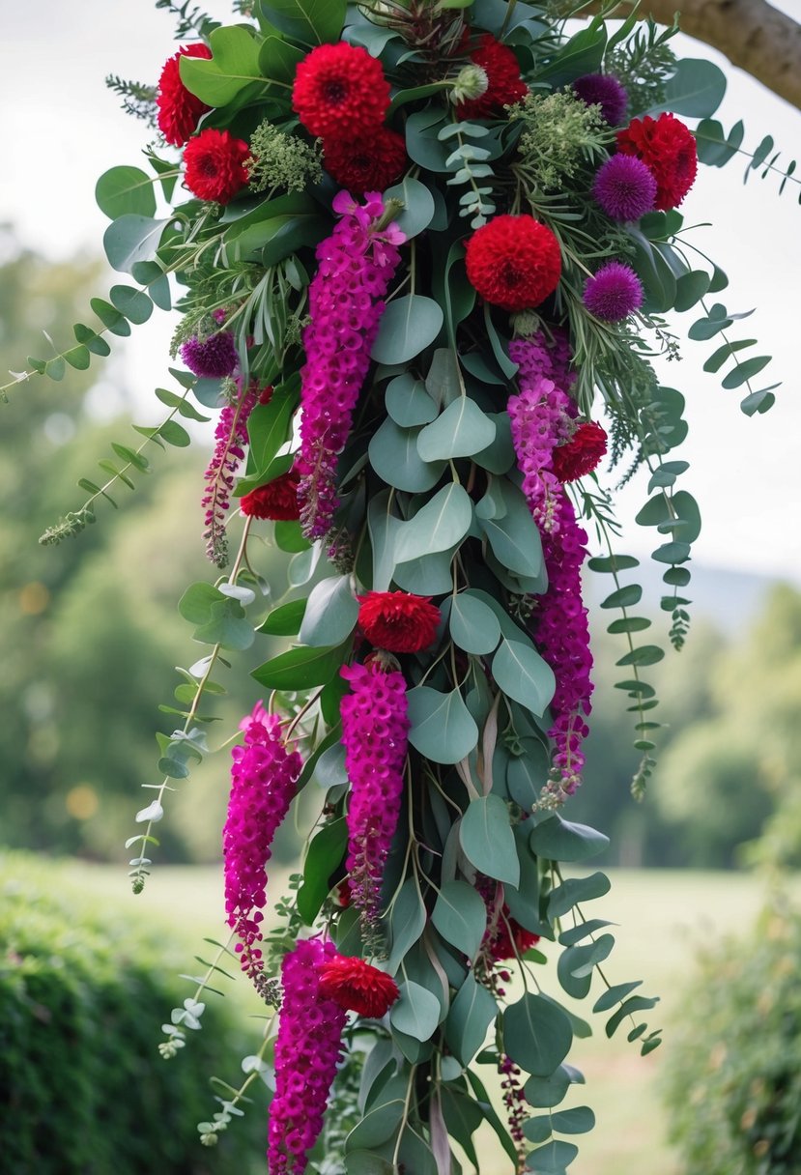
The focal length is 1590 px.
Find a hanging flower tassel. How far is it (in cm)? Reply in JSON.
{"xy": [341, 344], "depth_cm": 101.9}
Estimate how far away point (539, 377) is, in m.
1.047
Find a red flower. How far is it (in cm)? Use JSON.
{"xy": [180, 98], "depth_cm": 109.3}
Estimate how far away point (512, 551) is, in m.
1.043
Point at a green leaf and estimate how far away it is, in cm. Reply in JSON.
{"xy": [321, 868], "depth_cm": 110.0}
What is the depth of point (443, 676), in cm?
108.8
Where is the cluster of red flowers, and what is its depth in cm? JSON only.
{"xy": [350, 116], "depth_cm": 101.5}
